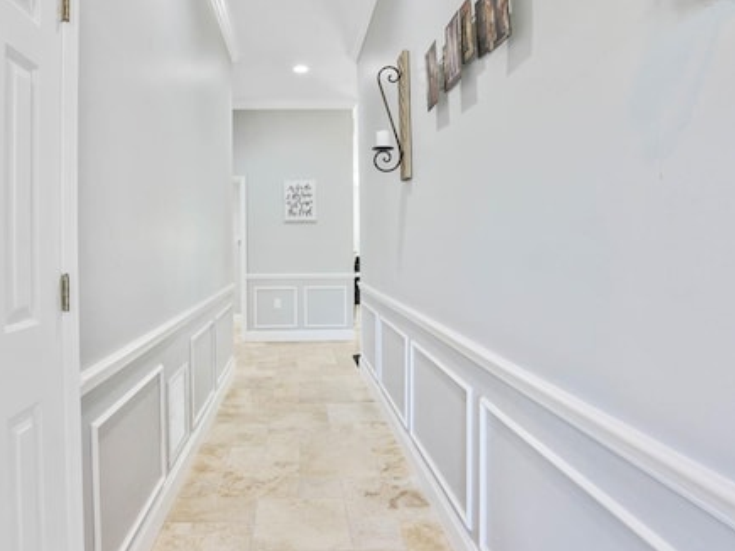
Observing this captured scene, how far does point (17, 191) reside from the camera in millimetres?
953

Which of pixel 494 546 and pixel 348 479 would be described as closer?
pixel 494 546

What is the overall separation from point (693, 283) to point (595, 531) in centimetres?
60

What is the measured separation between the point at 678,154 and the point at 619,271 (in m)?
0.25

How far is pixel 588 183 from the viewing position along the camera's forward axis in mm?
1092

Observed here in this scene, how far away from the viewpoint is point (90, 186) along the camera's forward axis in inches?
51.0

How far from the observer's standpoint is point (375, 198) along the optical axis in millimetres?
3558

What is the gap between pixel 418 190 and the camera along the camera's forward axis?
7.95 ft

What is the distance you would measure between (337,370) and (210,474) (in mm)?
2176

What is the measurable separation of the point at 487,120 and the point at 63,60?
1.24 meters

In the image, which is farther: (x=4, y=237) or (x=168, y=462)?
(x=168, y=462)

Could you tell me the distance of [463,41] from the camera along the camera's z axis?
1679mm

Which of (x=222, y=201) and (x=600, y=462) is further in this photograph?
(x=222, y=201)

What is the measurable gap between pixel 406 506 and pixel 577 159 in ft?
5.73

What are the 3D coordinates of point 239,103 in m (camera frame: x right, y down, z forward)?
(-1.56, -2.07, 5.58)

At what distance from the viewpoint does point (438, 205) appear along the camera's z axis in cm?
211

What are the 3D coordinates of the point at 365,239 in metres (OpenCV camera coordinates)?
(-0.04, -0.31, 4.09)

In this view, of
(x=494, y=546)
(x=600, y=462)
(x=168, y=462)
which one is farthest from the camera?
(x=168, y=462)

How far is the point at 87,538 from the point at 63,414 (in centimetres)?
41

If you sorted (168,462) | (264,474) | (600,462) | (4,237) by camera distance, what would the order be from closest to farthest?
(4,237) < (600,462) < (168,462) < (264,474)

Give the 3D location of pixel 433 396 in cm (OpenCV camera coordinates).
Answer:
(27, 53, 224)

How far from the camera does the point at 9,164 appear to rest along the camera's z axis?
3.04 feet

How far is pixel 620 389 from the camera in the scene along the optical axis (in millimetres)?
1014
